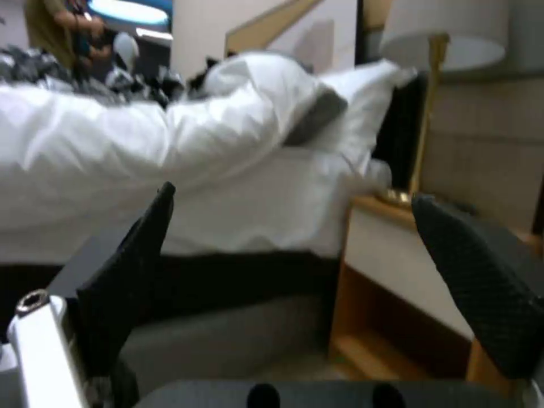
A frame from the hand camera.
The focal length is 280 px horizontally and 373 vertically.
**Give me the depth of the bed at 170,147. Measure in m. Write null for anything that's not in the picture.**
0.550 metres or so.

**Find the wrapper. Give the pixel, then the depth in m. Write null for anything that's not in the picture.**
null

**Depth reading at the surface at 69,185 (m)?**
The depth is 0.456 metres.

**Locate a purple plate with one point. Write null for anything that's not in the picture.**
null

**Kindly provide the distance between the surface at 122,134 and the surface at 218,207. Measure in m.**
I get 0.237 metres.

